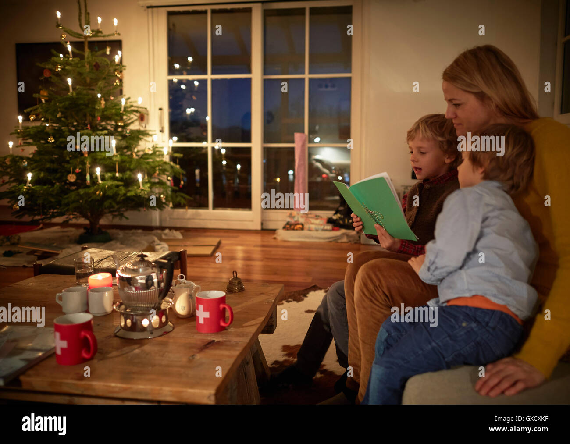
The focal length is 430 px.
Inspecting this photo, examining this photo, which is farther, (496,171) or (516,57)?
(516,57)

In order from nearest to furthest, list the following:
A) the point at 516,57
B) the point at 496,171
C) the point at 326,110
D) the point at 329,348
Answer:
the point at 496,171, the point at 329,348, the point at 516,57, the point at 326,110

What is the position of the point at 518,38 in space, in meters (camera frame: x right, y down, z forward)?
(1.94, -1.53, 3.63)

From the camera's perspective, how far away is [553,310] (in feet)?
2.77

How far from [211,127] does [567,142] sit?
3.93m

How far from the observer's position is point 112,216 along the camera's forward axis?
3.75 metres

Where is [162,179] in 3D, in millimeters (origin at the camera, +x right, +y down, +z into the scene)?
(-1216, -425, 4301)

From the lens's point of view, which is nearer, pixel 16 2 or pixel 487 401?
pixel 487 401

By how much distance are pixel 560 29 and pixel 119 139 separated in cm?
350

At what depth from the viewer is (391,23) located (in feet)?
12.7

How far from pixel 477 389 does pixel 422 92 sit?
3485 mm

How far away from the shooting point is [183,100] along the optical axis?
4535mm

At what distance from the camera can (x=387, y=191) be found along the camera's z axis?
1.15 metres

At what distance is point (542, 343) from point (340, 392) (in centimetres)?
58

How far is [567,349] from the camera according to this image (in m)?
0.88

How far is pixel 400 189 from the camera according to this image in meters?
3.89

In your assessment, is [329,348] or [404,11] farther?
[404,11]

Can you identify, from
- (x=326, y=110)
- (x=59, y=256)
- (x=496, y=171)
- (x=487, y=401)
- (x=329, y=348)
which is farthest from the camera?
(x=326, y=110)

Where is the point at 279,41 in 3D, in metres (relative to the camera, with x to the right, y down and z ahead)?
(-0.05, -1.82, 4.39)

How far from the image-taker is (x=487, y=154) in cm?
95

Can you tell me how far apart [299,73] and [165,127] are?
4.86 ft

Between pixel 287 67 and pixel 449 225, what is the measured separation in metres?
3.85

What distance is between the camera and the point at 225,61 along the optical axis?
14.5 feet
